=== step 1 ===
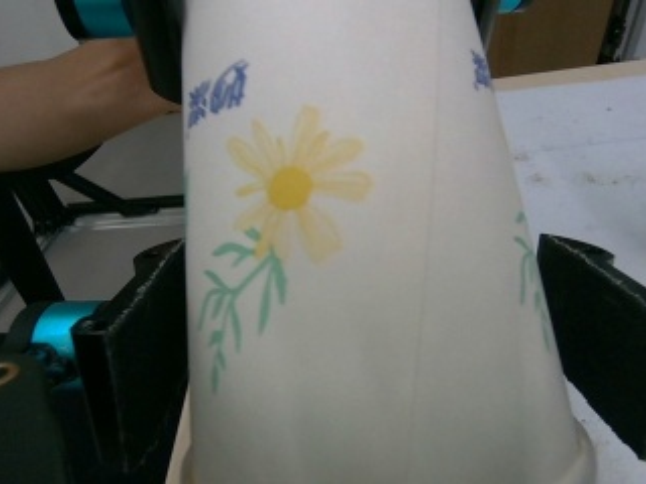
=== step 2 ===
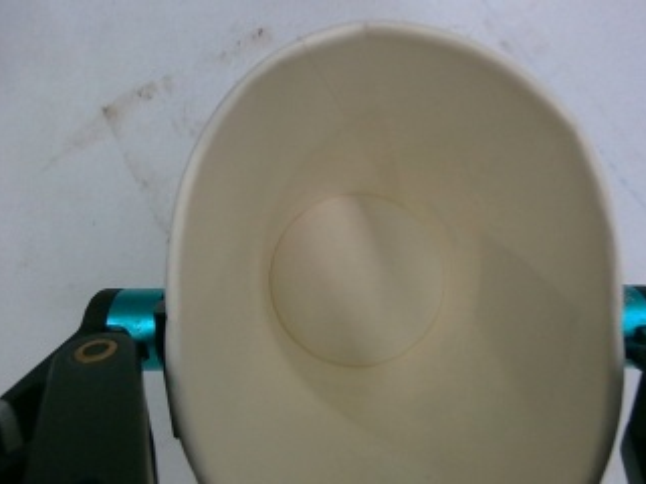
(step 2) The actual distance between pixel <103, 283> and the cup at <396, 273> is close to 10.9 centimeters.
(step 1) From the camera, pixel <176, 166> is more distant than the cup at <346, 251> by 190.0 centimeters.
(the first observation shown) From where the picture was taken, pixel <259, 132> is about 6.5 centimeters away.
